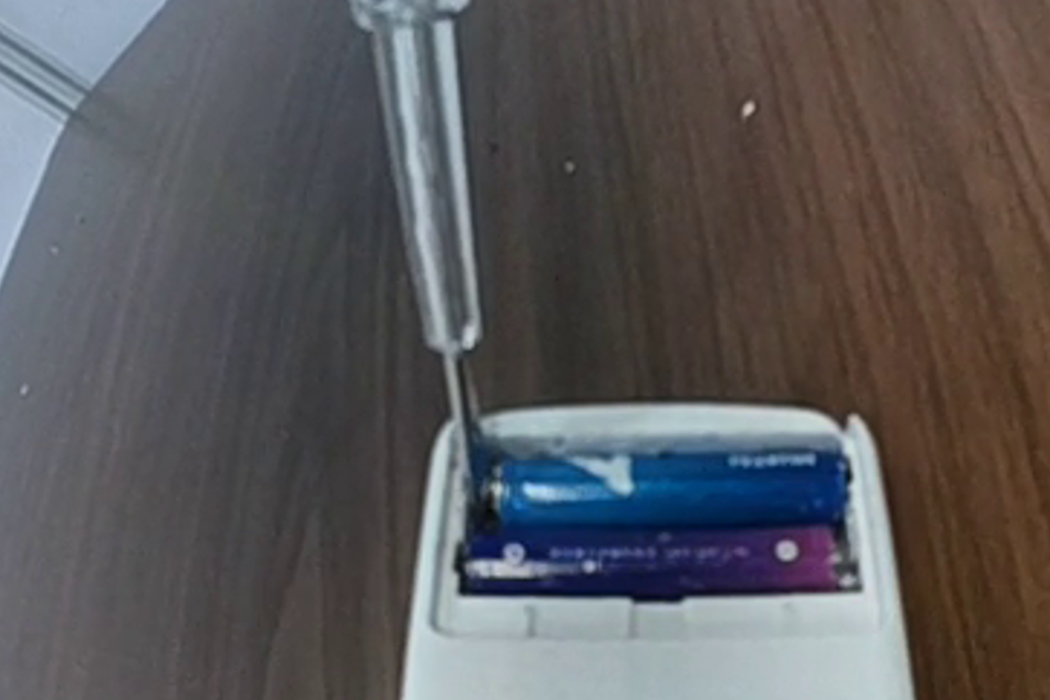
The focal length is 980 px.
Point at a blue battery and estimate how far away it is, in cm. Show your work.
Position in the image: (675, 487)
Endpoints: (487, 488), (846, 488)
Size in the image = 846 - 487 = 359 px
True size ~ 4.2 cm
Distance from the camera = focal length * true size / size in the image = 980 * 4.2 / 359 = 11.5 cm
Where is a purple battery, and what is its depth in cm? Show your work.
Position in the image: (632, 565)
Endpoints: (463, 566), (840, 562)
Size in the image = sqrt((840 - 463)**2 + (566 - 562)**2) = 377 px
True size ~ 4.2 cm
Distance from the camera = focal length * true size / size in the image = 980 * 4.2 / 377 = 10.9 cm
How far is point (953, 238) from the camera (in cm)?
13.2
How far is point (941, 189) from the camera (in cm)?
13.6
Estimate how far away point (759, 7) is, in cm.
18.0
